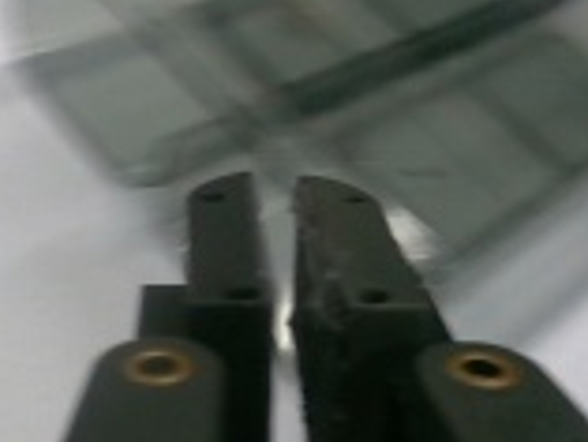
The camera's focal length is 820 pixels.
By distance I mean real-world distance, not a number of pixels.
d(point (481, 316), point (151, 181)):
8.7cm
distance from point (73, 39) to point (91, 207):
3.8cm
point (73, 39) distance to camera:
18.3cm
depth at point (481, 316):
20.5cm
point (151, 181) camera range:
19.2cm
depth to point (342, 43):
25.1cm
straight-line distance point (387, 110) to point (342, 43):
2.9cm
